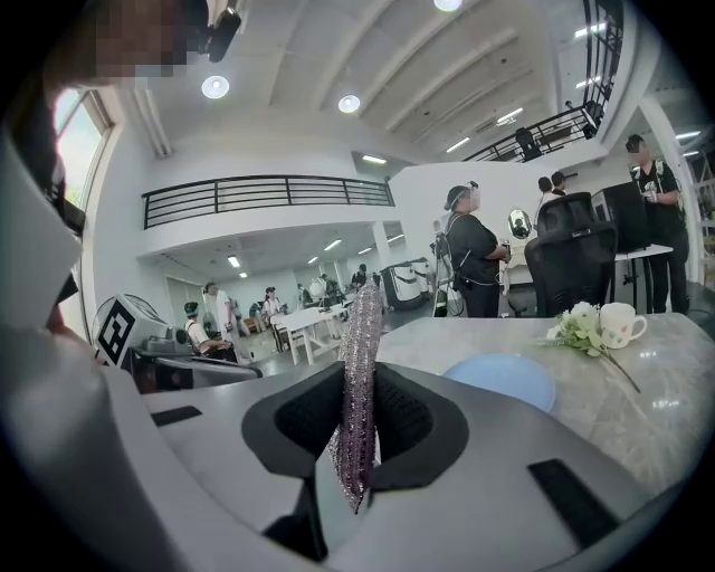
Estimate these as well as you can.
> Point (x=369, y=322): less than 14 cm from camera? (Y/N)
Y
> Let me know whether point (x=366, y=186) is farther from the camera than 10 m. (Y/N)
N
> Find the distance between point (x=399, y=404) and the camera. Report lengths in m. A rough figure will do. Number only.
0.07
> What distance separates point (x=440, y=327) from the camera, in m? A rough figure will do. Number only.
0.71
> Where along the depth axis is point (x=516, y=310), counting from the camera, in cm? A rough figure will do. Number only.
80
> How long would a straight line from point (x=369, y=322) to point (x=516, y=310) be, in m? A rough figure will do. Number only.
1.18
